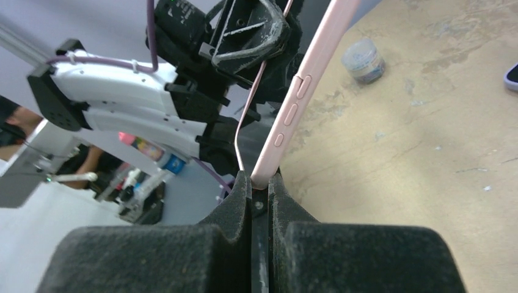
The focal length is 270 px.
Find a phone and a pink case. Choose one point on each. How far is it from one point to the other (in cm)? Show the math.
Phone: at (333, 14), depth ~ 11.1 cm
Pink case: at (311, 61), depth ~ 11.7 cm
Offset across the image ~ 1.9 cm
Depth offset = 11.7 - 11.1 = 0.6 cm
Total distance = sqrt(offset across the image**2 + depth offset**2) = sqrt(1.9**2 + 0.6**2) = 2.0 cm
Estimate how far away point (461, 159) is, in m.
0.297
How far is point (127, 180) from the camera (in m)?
1.323
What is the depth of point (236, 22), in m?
0.212
